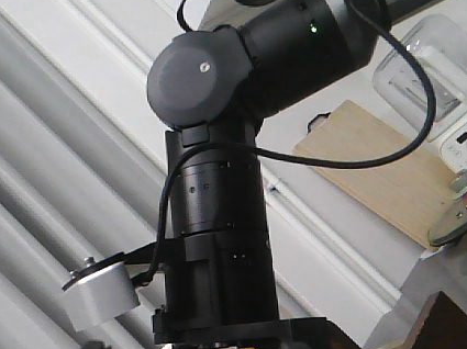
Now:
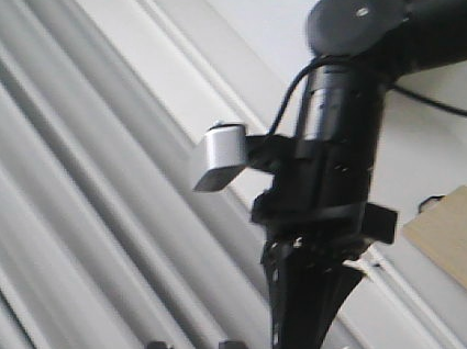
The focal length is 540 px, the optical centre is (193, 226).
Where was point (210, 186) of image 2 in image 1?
moved
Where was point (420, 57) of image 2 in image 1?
moved
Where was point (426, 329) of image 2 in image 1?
[324, 243]
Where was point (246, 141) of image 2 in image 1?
moved
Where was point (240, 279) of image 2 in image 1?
[137, 218]
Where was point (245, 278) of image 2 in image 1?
[142, 216]
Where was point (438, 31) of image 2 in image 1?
moved
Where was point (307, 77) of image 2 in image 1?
moved
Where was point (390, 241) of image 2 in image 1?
moved
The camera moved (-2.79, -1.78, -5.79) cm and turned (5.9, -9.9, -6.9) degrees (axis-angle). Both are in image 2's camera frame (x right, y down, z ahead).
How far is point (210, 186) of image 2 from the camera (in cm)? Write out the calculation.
Same point in image 1: it moved, so can't triangulate
Depth ≈ 35.5 cm
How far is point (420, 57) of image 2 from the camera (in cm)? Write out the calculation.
Same point in image 1: it moved, so can't triangulate
Depth ≈ 36.2 cm
